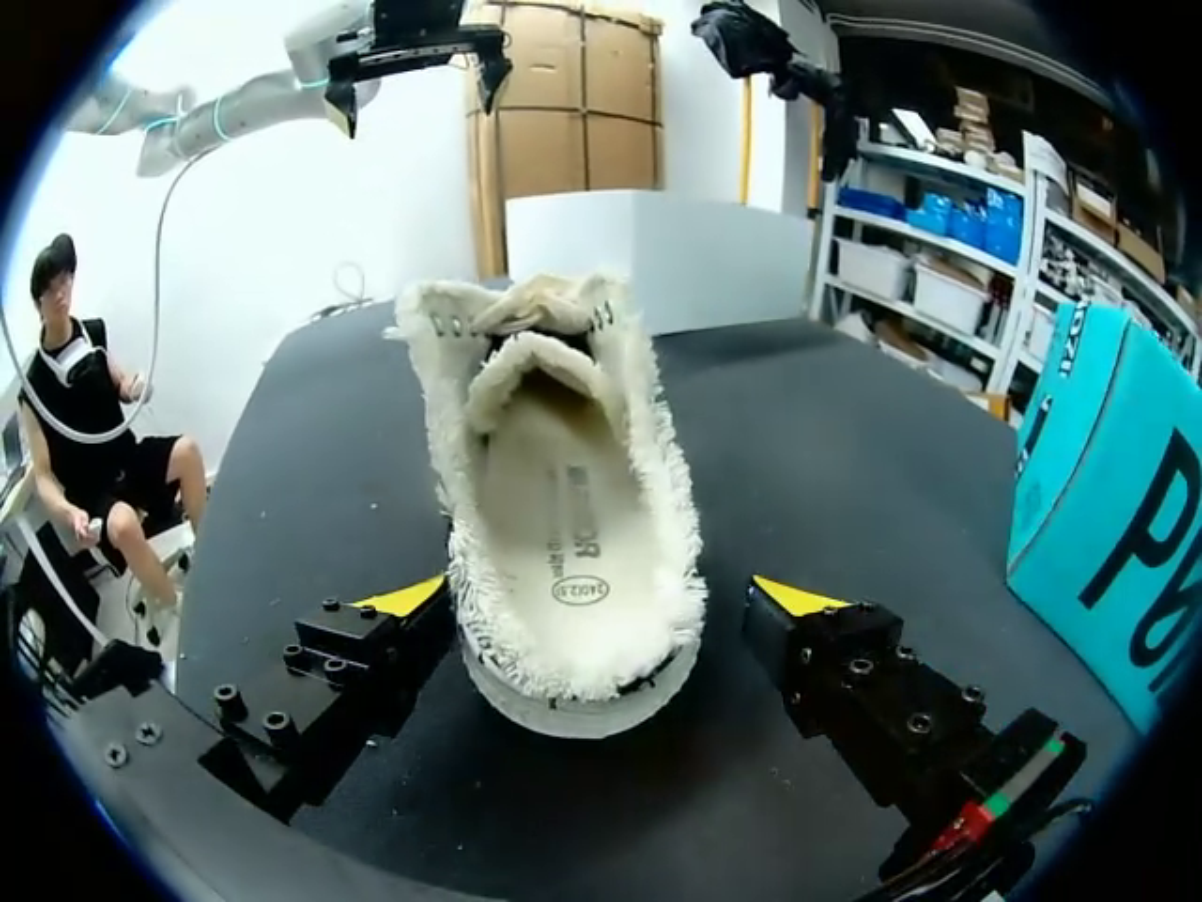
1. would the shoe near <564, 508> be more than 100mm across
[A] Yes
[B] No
B
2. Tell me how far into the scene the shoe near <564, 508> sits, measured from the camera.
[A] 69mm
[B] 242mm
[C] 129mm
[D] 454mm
C
